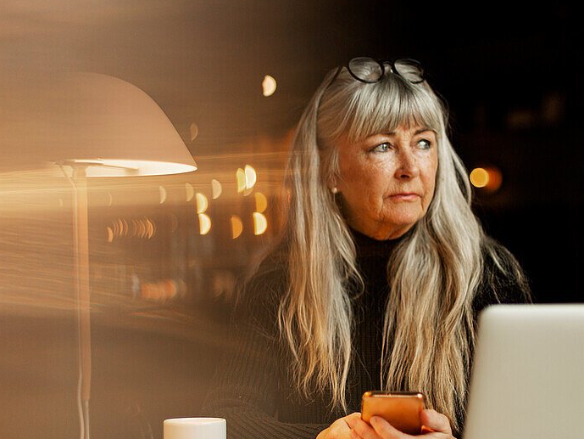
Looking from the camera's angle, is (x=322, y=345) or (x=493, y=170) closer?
(x=322, y=345)

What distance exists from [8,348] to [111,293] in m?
0.28

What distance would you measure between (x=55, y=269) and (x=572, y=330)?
144cm

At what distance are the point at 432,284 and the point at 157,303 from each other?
0.72 meters

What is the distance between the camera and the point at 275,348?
2.02 m

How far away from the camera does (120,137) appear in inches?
49.5

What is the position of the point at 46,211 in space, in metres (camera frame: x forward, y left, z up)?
(1.98, 0.60, 0.02)

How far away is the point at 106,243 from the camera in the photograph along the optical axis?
2068 millimetres

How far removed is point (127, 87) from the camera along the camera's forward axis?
1.30m

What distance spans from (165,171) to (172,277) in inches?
27.3

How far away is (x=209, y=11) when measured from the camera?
211 centimetres

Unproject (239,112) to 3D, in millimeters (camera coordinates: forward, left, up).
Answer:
(2140, 140, 285)

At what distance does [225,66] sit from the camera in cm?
213

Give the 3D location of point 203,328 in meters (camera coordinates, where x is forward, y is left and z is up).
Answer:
(2.16, 0.24, -0.29)

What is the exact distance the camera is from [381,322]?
2.02m

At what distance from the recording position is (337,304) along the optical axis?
2.04m

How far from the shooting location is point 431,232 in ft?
6.85

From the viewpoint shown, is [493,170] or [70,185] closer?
[70,185]

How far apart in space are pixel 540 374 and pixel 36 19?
1.57m

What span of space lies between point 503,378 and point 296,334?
121 centimetres

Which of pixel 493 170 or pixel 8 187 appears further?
pixel 493 170
